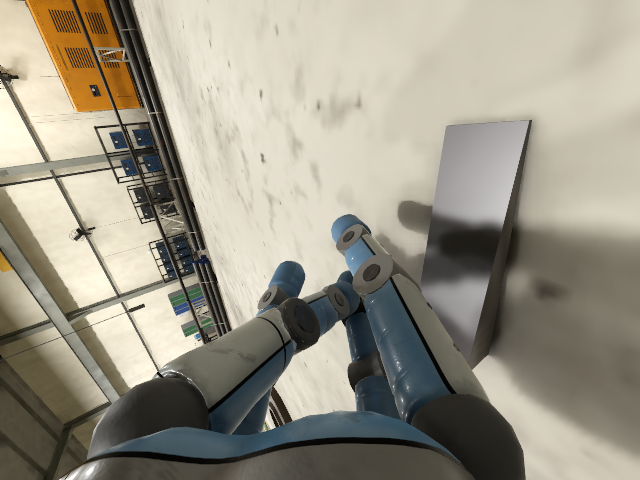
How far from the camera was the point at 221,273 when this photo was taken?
31.57 inches

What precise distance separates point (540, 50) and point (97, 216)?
1496.3cm

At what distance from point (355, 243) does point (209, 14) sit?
308 mm

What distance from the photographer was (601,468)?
0.329 feet

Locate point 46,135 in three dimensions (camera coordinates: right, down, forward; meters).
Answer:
(-10.042, -3.837, 9.821)

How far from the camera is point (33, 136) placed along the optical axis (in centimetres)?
958.1

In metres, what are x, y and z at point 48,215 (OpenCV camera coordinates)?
(-10.761, -0.971, 10.603)

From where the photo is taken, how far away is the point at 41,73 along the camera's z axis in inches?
364.03

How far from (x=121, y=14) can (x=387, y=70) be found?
7.858 metres

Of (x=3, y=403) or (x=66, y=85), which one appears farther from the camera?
(x=3, y=403)

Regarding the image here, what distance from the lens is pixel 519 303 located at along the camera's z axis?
0.348 feet

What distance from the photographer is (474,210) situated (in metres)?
0.101

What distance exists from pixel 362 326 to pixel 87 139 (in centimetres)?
1437.3

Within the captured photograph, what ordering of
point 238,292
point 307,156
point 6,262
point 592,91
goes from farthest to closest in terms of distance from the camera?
point 6,262 → point 238,292 → point 307,156 → point 592,91

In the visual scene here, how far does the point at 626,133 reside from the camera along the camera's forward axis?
7.0 centimetres

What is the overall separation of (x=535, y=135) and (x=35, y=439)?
19522 millimetres

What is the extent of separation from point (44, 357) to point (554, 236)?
18.279 m

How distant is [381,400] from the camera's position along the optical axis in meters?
0.089

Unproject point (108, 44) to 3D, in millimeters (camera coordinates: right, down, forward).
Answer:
(-6430, -5943, 8132)

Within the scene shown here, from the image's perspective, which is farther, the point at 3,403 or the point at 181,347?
the point at 181,347

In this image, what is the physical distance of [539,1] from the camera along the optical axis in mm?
75

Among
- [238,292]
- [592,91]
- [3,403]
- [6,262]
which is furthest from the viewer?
[3,403]

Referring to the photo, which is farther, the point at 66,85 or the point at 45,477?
the point at 45,477
